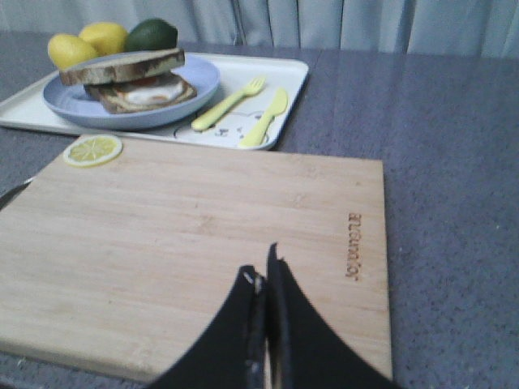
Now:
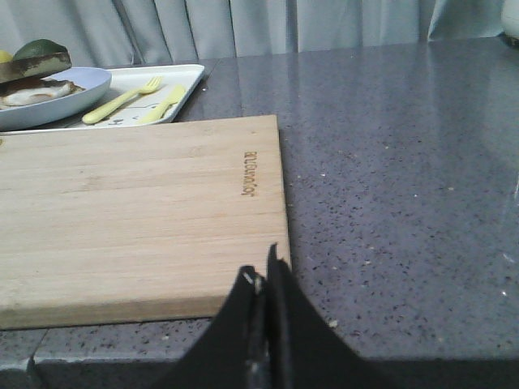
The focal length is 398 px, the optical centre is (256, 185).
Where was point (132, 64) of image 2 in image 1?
[234, 44]
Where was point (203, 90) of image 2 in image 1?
[305, 98]
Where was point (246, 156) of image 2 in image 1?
[350, 219]
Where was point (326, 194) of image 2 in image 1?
[428, 282]
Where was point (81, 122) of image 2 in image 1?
[190, 127]
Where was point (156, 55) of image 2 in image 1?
[259, 37]
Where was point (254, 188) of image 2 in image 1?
[358, 269]
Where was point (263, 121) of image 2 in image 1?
[369, 170]
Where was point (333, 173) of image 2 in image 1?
[437, 253]
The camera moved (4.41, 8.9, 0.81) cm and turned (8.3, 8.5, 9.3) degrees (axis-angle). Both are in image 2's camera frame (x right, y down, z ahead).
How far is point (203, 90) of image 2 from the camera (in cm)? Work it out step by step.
Same point in image 1: (305, 98)
Lens distortion: small
Corrected for the turn = (305, 98) rotated by (-8.3, -8.5, -9.3) degrees = (236, 155)
Shift in y = 155 - 90 = 65 px
Pixels from centre = 155 - 185 = -30 px
Depth = (focal length · move down - pixels from centre · move ahead) / shift = (398 · 8.9 - (-30) · 0.81) / 65 = (3542.2 - (-24.3)) / 65 = 3566.5 / 65 = 54.9 cm
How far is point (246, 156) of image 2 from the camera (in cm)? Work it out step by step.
Same point in image 1: (350, 219)
Lens distortion: small
Corrected for the turn = (350, 219) rotated by (-8.3, -8.5, -9.3) degrees = (300, 265)
Shift in y = 265 - 156 = 109 px
Pixels from centre = 265 - 185 = 80 px
Depth = (focal length · move down - pixels from centre · move ahead) / shift = (398 · 8.9 - 80 · 0.81) / 109 = (3542.2 - 64.8) / 109 = 3477.4 / 109 = 31.9 cm
